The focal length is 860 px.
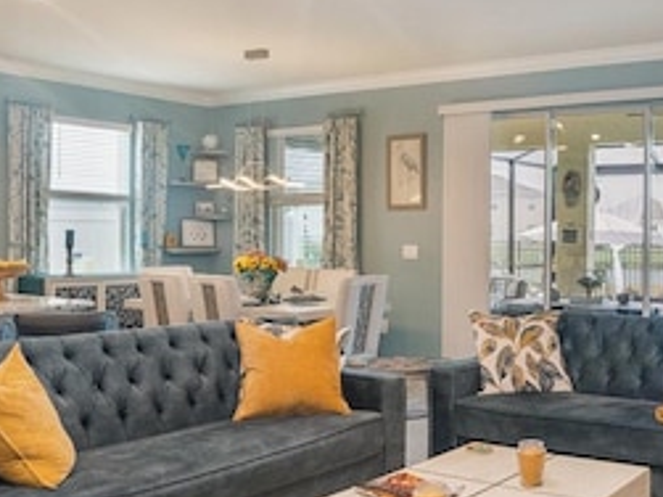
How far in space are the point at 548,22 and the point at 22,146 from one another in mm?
4403

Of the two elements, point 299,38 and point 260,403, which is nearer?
point 260,403

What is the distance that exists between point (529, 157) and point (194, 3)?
285 centimetres

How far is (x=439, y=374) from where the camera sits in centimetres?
418

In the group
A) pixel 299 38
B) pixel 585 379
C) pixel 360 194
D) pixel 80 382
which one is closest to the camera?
pixel 80 382

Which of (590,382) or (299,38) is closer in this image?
(590,382)

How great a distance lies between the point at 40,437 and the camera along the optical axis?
117 inches

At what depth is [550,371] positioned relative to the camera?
4131 mm

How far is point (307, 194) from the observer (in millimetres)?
8475

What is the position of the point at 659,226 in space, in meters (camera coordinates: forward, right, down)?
(6.08, 2.45, -0.17)

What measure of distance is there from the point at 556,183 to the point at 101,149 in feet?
13.6

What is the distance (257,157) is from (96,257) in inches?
66.4

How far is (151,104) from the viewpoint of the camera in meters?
8.66

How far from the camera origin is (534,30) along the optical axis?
18.8 ft

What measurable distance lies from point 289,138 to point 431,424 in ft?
15.6

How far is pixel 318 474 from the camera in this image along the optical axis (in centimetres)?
355

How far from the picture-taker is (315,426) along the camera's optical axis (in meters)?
3.68

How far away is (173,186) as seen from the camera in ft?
28.8

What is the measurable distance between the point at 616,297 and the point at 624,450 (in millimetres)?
3044

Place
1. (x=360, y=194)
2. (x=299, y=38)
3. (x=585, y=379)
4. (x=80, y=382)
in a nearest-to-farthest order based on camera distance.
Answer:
(x=80, y=382)
(x=585, y=379)
(x=299, y=38)
(x=360, y=194)

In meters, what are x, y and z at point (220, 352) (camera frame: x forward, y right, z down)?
(4.04, -0.47, 0.47)

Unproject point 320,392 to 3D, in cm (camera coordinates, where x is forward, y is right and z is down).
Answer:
(387, -3, 63)

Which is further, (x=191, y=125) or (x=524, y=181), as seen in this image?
(x=191, y=125)
